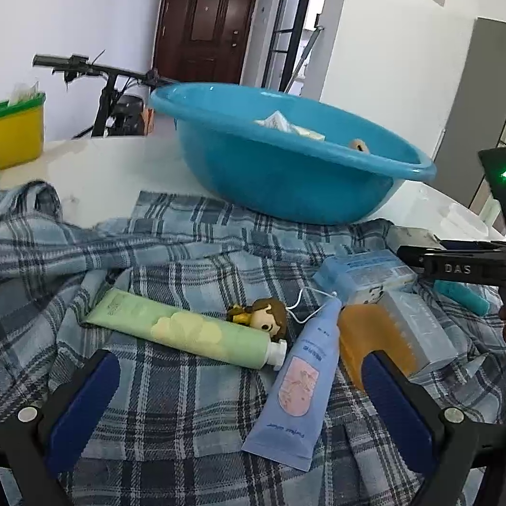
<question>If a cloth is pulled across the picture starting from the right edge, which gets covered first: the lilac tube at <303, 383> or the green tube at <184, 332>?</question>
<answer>the lilac tube</answer>
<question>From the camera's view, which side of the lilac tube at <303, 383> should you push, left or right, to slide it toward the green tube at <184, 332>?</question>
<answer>right</answer>
